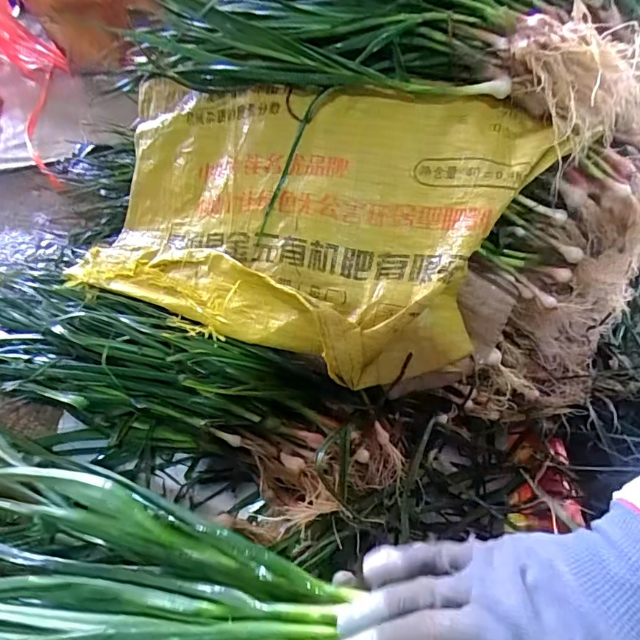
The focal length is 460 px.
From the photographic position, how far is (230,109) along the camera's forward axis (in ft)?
1.647

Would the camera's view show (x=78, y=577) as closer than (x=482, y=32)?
Yes

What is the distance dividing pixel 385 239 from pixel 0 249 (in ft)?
1.882

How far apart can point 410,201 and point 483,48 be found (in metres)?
0.154

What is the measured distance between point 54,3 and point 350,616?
3.766ft

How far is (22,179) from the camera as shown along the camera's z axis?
0.755 metres

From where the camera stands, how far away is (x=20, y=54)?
1.008 m

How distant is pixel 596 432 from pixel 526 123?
31.8cm

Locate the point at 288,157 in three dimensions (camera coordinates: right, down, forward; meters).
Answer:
(-0.032, -0.166, 0.470)

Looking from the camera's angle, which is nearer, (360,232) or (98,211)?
(360,232)

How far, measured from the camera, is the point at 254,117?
0.487m

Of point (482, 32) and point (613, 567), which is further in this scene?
point (482, 32)

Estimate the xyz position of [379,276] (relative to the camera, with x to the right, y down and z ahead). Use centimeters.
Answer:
(5.6, -4.1, 43.5)

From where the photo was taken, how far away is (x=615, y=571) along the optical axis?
0.706ft

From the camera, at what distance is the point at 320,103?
1.522 feet

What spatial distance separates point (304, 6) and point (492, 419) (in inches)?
19.05

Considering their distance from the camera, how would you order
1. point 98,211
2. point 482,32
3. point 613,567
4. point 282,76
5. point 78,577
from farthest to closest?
point 98,211
point 282,76
point 482,32
point 78,577
point 613,567

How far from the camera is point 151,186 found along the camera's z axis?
0.560 m

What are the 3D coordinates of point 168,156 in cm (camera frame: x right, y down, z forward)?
(-18.0, -19.4, 54.4)

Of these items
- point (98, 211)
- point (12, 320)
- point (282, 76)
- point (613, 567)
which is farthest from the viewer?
point (98, 211)

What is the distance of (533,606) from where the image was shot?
217 millimetres

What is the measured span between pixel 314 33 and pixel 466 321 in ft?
1.084

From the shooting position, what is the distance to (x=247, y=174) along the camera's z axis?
1.591ft
